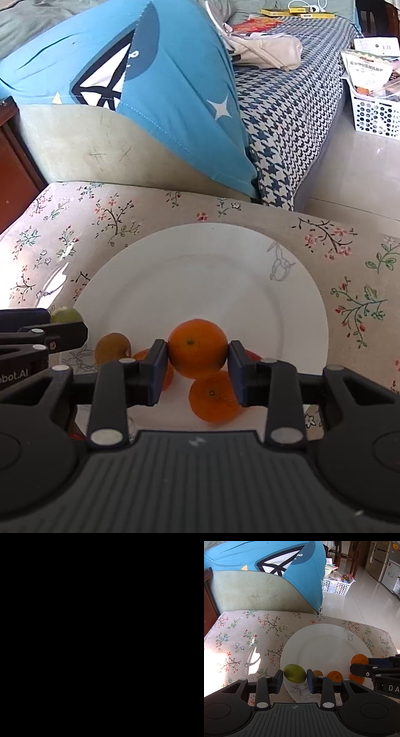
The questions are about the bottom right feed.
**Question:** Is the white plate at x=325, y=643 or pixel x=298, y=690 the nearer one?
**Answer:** pixel x=298, y=690

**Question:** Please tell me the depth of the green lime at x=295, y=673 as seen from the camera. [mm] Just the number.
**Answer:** 139

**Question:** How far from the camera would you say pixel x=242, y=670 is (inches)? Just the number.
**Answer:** 7.7

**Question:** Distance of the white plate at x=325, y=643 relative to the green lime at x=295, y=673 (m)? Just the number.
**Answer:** 0.129

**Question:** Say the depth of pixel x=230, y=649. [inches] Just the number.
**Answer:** 8.6

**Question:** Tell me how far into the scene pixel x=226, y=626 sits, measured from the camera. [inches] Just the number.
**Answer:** 10.1

